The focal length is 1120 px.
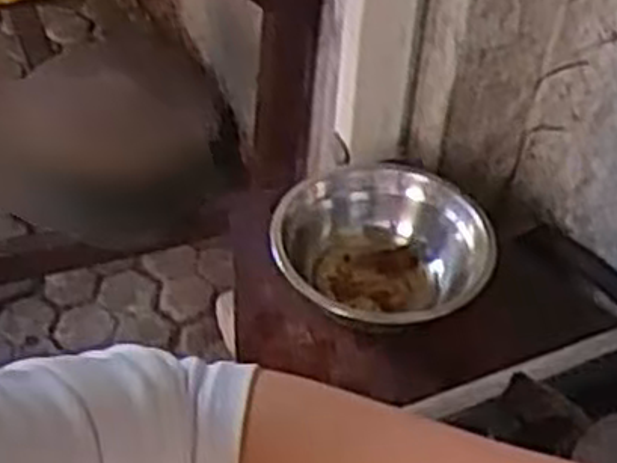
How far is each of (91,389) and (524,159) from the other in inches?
32.78

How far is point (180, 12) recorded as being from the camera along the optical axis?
2.069m

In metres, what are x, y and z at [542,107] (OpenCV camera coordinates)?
(0.230, -0.122, 1.101)

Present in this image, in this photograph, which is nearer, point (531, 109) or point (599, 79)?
point (599, 79)

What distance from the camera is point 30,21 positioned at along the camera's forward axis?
7.157ft

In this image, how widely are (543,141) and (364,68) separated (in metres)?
0.198

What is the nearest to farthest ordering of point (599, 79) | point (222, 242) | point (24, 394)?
point (24, 394)
point (599, 79)
point (222, 242)

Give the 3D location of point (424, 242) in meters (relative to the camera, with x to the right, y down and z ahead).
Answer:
(0.107, 0.010, 1.031)

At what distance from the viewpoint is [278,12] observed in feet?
4.843

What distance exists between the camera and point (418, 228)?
1.031m

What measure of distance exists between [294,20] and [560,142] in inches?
19.33

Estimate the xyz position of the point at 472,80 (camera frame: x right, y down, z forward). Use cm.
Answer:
(15.4, -14.2, 104.9)

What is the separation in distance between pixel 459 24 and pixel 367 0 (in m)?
0.087

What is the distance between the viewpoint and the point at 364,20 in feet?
3.432

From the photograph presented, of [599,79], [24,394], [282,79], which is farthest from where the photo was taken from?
[282,79]

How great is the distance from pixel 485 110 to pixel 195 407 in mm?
700

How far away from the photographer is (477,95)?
1053 millimetres

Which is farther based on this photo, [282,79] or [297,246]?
[282,79]

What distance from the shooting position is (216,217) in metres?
1.785

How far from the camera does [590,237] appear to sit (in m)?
1.084

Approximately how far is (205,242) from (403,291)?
78.2 centimetres

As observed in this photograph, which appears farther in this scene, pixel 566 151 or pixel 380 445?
pixel 566 151

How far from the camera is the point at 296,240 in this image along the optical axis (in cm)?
100.7
